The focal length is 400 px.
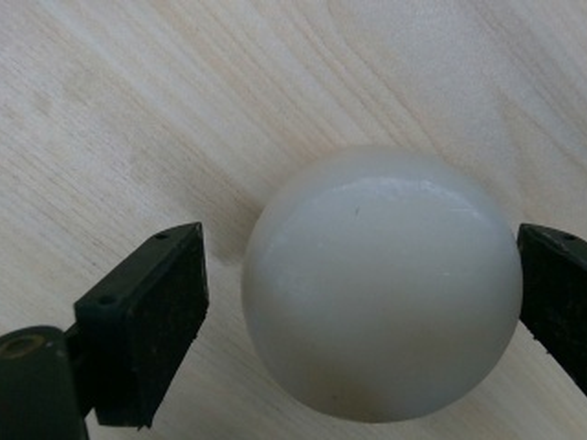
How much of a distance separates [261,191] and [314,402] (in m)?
0.058

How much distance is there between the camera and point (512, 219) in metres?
0.117

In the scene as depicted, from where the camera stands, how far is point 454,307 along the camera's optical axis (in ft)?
0.258

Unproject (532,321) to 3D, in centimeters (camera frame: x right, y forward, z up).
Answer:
(5.3, 8.4, -2.2)

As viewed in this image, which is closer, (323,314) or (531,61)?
(323,314)

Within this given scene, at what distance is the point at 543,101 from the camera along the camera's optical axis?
10.8cm

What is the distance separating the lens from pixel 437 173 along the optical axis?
7.9 centimetres

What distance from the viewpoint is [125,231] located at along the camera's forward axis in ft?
0.390

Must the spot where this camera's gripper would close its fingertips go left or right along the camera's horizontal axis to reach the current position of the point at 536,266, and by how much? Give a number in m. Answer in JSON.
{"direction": "right", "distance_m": 0.035}

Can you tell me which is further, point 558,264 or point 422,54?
point 422,54

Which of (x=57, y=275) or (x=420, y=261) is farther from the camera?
(x=57, y=275)

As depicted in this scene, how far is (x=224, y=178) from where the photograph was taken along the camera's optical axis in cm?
11.5

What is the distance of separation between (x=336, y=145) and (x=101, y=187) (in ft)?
0.220

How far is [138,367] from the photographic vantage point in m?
0.067

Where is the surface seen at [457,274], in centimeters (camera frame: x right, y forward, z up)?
(3.3, 7.8, -1.1)

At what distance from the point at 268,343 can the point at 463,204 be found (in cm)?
4.9

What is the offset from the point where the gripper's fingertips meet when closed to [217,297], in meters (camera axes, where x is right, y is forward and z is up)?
(-0.041, 0.013, -0.017)

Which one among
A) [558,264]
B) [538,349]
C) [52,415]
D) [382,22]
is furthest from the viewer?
[538,349]

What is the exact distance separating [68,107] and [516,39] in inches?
4.82

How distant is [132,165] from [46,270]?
1.63 inches

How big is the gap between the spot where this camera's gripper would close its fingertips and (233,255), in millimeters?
36

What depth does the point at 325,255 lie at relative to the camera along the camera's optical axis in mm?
78

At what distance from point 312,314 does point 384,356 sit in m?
0.018

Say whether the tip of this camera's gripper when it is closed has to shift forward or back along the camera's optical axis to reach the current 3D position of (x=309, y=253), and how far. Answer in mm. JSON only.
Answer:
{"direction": "back", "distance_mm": 33}

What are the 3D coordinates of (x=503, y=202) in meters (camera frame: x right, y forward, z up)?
(0.063, 0.116, 0.005)

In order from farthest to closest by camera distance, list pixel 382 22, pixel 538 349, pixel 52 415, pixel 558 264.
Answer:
1. pixel 538 349
2. pixel 382 22
3. pixel 558 264
4. pixel 52 415

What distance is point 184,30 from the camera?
0.106 m
